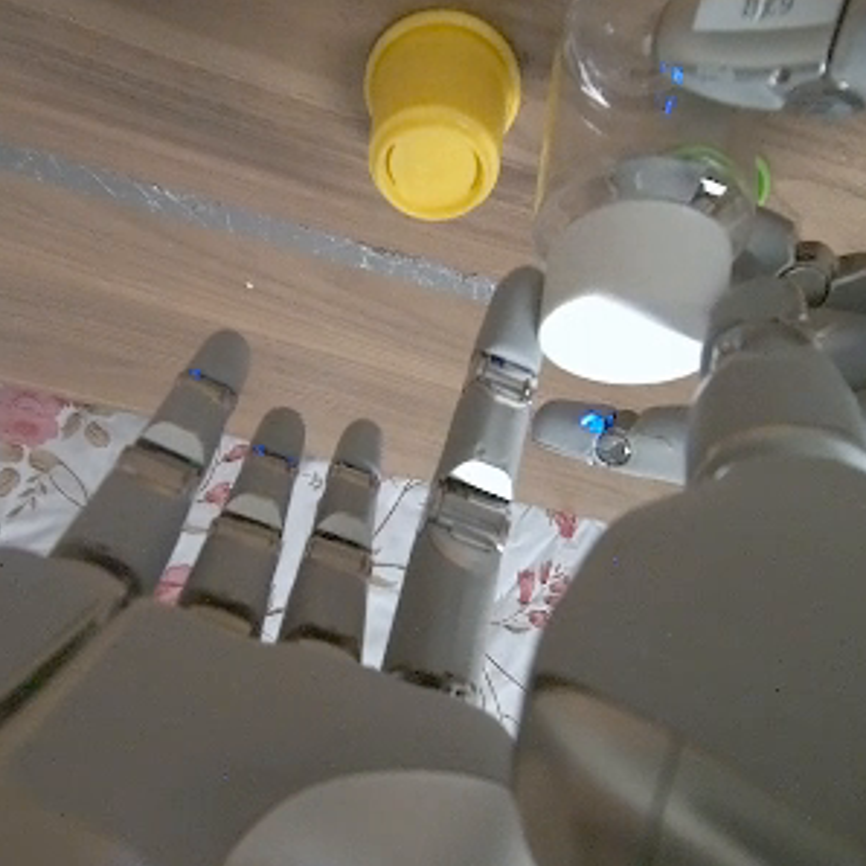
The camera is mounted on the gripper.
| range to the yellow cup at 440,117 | 8 inches |
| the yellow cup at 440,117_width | 2 inches |
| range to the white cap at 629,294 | 5 inches |
